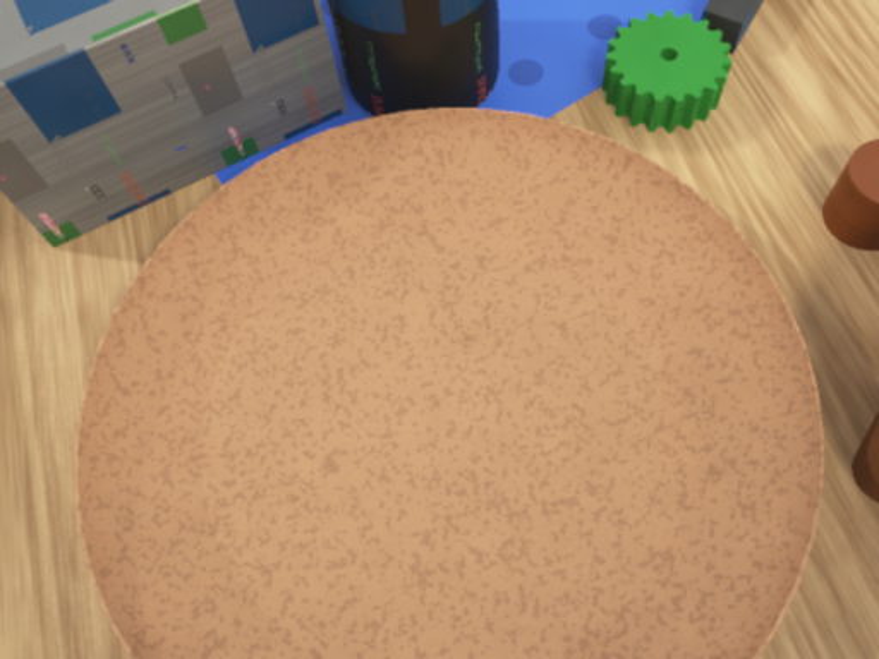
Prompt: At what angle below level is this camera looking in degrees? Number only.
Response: 63

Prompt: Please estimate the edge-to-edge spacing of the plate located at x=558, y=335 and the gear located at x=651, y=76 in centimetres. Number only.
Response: 3.7

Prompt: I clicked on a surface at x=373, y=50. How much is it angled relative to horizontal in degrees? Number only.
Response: 90

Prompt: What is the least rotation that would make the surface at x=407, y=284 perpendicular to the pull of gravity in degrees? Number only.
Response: 0

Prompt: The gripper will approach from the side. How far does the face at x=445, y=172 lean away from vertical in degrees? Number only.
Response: 58

